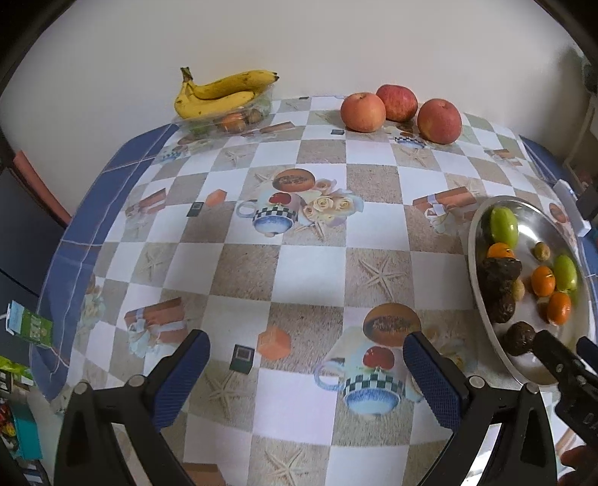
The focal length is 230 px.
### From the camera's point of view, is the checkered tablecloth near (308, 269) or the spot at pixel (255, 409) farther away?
The checkered tablecloth near (308, 269)

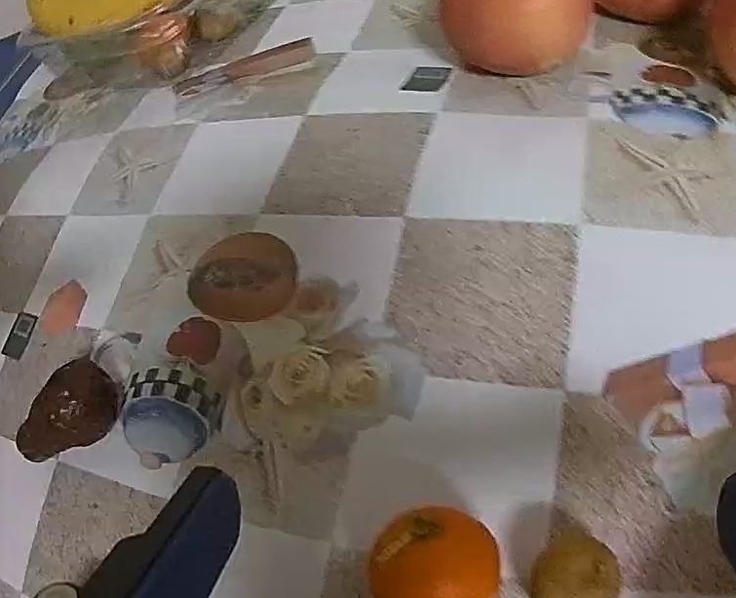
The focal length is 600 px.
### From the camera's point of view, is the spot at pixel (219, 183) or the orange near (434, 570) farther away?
The spot at pixel (219, 183)

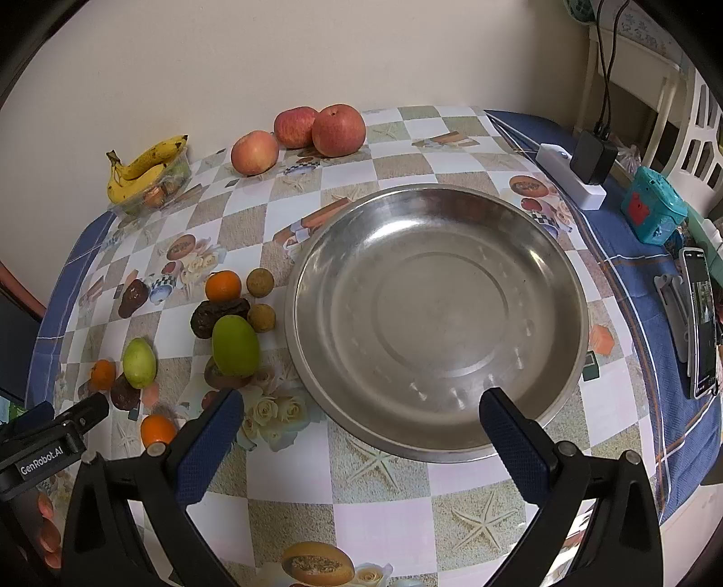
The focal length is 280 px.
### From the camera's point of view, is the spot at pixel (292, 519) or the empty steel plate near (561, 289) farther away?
The empty steel plate near (561, 289)

